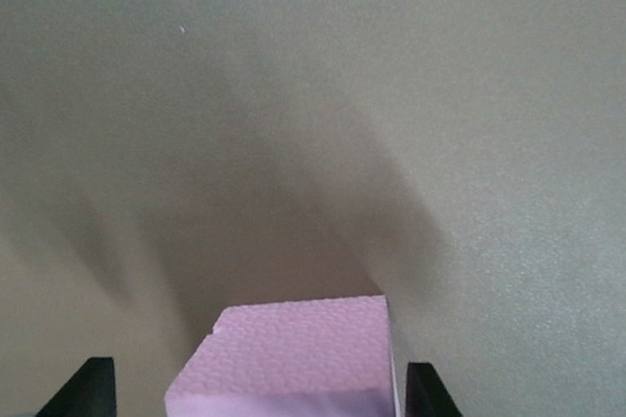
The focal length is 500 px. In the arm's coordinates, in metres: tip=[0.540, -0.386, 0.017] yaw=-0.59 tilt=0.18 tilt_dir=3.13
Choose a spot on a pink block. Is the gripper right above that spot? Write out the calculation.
Pink block: pixel (289, 399)
Where the gripper would land: (261, 387)
Error right in the picture: about 0.015 m
Error up in the picture: about 0.019 m, ignoring height (the point only appears below the landing spot because of the viewpoint)
Picture right, in the arm's axes = (cos(yaw), sin(yaw)) = (cos(-0.59), sin(-0.59)) = (0.831, -0.556)
Picture up, in the arm's axes = (-sin(yaw), cos(yaw)) = (0.556, 0.831)
Move = error right * picture right + error up * picture up = 0.015 * (0.831, -0.556) + 0.019 * (0.556, 0.831) = (0.023, 0.007) m
Goal = tip + move = (0.540, -0.386) + (0.023, 0.007) = (0.563, -0.379) m
Distance to move = sqrt(0.023^2 + 0.007^2) = 0.024 m
Lined up (within 0.02 m)? 0.024 >= 0.02, so no
